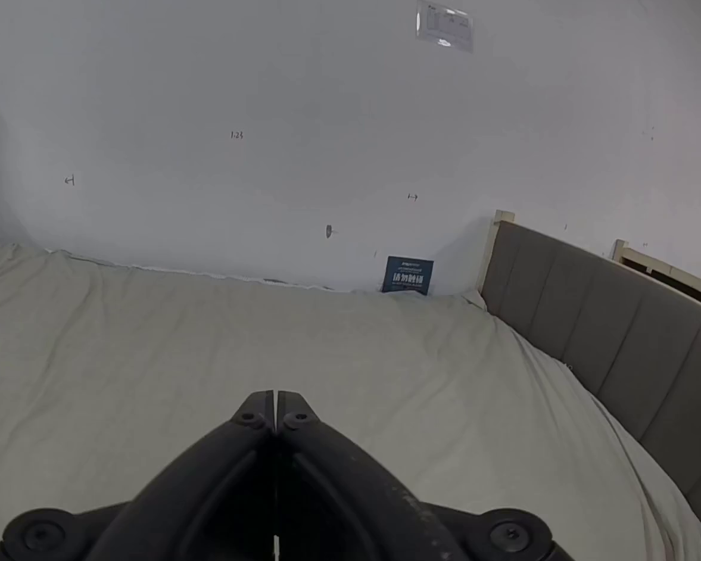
**When you look at this picture and think about how far things are from the camera, which would you say is nearer, point 327,215 or point 529,251?**
Point 529,251.

**Estimate the true distance between point 327,215 and point 529,251. Roughly is fine. Spell it out.**
Six hundred forty-eight millimetres.

**Compute the depth of point 277,158 in camera coordinates. Roughly is fine. Spell it out.**
One thousand four millimetres.

**Estimate how far from the lens point 258,346 is. Roughly is fine. Spell it out.**
Six hundred eighty millimetres.

**Find the depth of point 261,14. Roughly is fine. Spell it out.**
Eight hundred twenty-seven millimetres.

